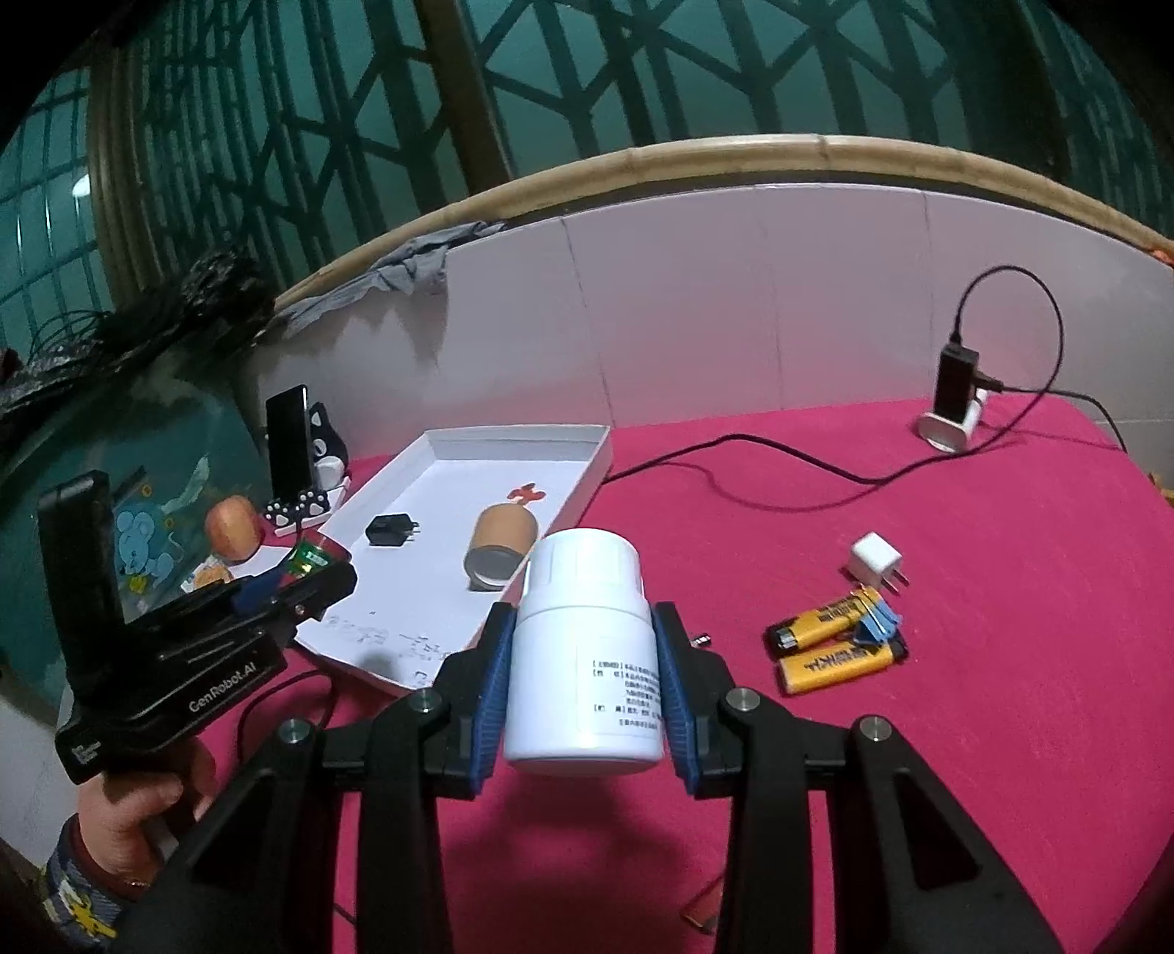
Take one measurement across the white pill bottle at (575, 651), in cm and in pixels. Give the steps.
Real size ≈ 3.3 cm
Endpoints: (511, 651), (657, 651)
Size in pixels = 657 - 511 = 146 px
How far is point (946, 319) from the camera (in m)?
0.354
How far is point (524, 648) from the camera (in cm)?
9.7
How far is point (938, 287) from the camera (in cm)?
33.8
